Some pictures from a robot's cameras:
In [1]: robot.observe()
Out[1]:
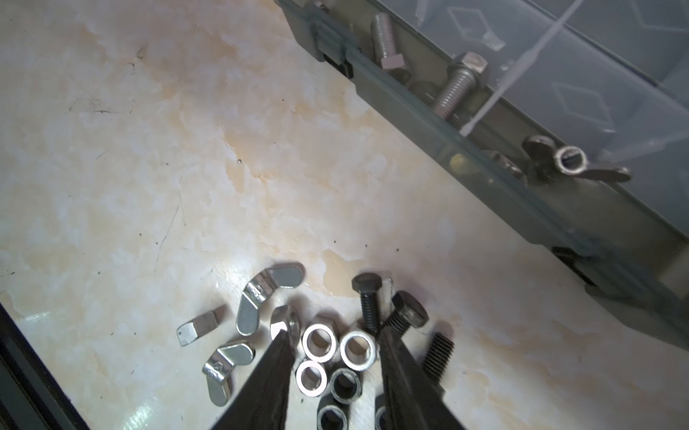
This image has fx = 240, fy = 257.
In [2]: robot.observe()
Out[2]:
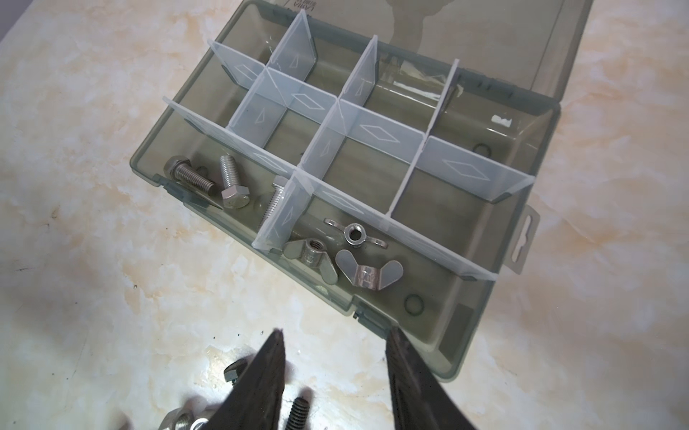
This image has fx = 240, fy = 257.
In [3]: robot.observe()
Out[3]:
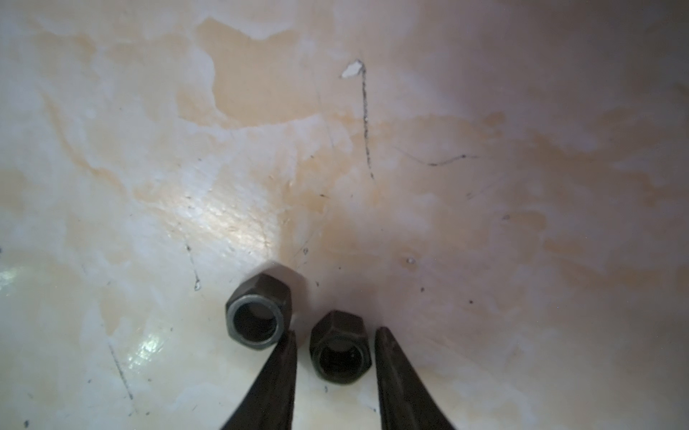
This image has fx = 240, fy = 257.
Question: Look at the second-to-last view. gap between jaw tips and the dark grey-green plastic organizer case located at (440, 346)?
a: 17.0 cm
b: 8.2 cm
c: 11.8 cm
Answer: c

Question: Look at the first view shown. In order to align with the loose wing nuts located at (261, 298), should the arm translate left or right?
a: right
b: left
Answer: b

